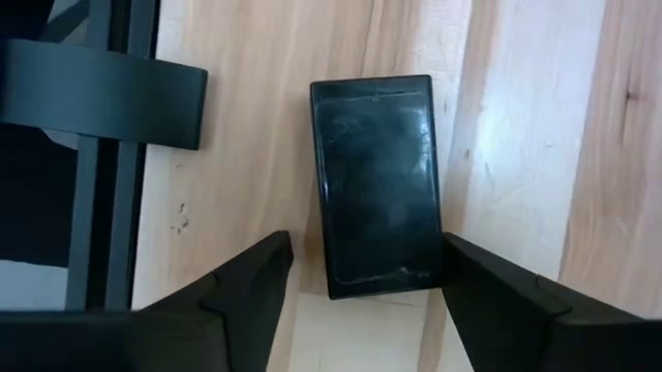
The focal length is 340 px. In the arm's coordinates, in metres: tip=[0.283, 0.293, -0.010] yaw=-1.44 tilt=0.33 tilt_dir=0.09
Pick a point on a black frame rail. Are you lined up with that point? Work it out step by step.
Black frame rail: at (85, 217)
Going straight down, the gripper lands at: (363, 244)
Offset right in the image ~ -0.085 m
Offset up in the image ~ 0.009 m
Image right, in the arm's axes = (cos(yaw), sin(yaw)) = (cos(-1.44), sin(-1.44)) = (0.130, -0.991)
Image up, in the arm's axes = (-sin(yaw), cos(yaw)) = (0.991, 0.130)
Move = offset right * image right + offset up * image up = -0.085 * (0.130, -0.991) + 0.009 * (0.991, 0.130) = (-0.002, 0.085) m
New position = tip + move = (0.283, 0.293) + (-0.002, 0.085) = (0.281, 0.378) m
Length of the move = sqrt((-0.002)**2 + 0.085**2) = 0.085 m
Lined up (within 0.02 m)? 0.085 >= 0.02, so no
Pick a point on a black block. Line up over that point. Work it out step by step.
Black block: at (375, 186)
Going straight down, the gripper lands at: (363, 244)
Offset right in the image ~ 0.000 m
Offset up in the image ~ 0.019 m
Image right, in the arm's axes = (cos(yaw), sin(yaw)) = (cos(-1.44), sin(-1.44)) = (0.130, -0.991)
Image up, in the arm's axes = (-sin(yaw), cos(yaw)) = (0.991, 0.130)
Move = offset right * image right + offset up * image up = 0.000 * (0.130, -0.991) + 0.019 * (0.991, 0.130) = (0.019, 0.002) m
New position = tip + move = (0.283, 0.293) + (0.019, 0.002) = (0.302, 0.295) m
Length of the move = sqrt(0.019**2 + 0.002**2) = 0.019 m
Lined up before the move (within 0.02 m)? 0.019 < 0.02, so yes
